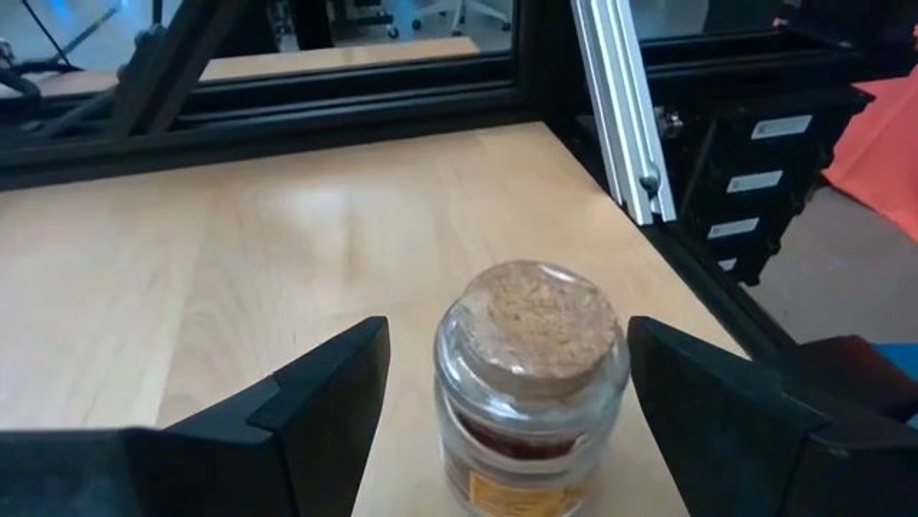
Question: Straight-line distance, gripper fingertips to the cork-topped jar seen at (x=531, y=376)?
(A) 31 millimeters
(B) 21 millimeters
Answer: (A) 31 millimeters

